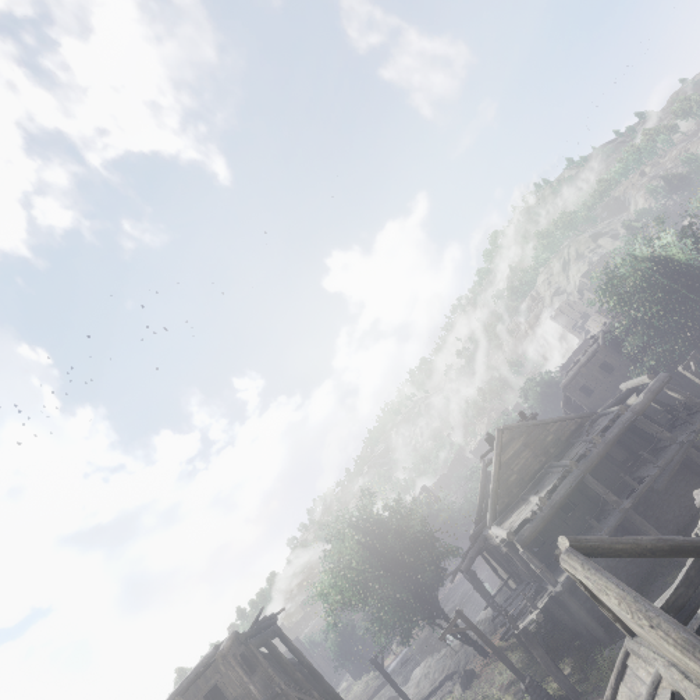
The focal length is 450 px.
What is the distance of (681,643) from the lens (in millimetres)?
6926

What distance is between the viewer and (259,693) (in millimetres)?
19549

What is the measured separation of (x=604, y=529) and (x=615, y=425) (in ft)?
16.8

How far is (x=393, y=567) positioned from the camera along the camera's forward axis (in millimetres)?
31593

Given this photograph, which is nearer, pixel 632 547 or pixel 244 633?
pixel 632 547

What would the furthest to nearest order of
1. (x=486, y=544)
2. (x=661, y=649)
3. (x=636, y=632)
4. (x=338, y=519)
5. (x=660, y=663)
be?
1. (x=338, y=519)
2. (x=486, y=544)
3. (x=636, y=632)
4. (x=660, y=663)
5. (x=661, y=649)

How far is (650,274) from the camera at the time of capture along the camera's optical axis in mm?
28516

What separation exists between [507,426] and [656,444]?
7.33 meters

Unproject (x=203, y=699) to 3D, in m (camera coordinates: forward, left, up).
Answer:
(19.38, 5.98, -14.46)

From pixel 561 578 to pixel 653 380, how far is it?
1082cm

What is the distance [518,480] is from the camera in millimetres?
23539

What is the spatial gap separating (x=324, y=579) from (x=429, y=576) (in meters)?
6.85

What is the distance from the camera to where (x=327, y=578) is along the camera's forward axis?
2974 cm

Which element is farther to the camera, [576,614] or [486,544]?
[486,544]

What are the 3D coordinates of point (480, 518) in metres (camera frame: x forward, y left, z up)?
(31.47, -9.31, -11.76)

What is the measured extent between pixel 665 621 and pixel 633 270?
2740 centimetres

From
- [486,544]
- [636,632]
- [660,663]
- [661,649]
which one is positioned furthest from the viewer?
[486,544]

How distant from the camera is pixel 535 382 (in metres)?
75.4

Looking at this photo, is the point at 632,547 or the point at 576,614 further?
the point at 576,614

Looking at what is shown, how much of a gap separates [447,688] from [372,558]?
984 cm

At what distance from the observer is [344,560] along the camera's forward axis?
31.1 m

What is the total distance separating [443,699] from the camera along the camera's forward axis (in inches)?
1144

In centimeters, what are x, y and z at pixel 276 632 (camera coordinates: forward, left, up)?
(2504, 389, -1529)
